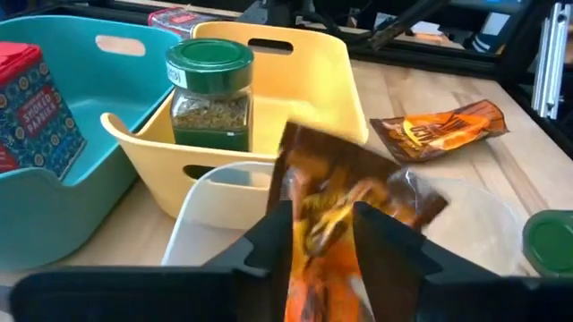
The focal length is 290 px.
Pushing the green-lidded jar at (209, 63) over toward the red lid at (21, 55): left or right, camera view?
A: right
B: left
Answer: B: left
Were this image turned on its side clockwise, would the green-lidded jar be shown below or above the red lid?
A: above
B: below
Answer: B: below
Tearing strips off a print of this image starting at its top, which of the shiny orange sachet at (418, 137) or the red lid is torn away first?
A: the shiny orange sachet
B: the red lid
Answer: B: the red lid
If the screen darkens row by row starting at the bottom, which of the shiny orange sachet at (418, 137) or the red lid goes dark first?
A: the red lid
B: the shiny orange sachet
Answer: B: the shiny orange sachet
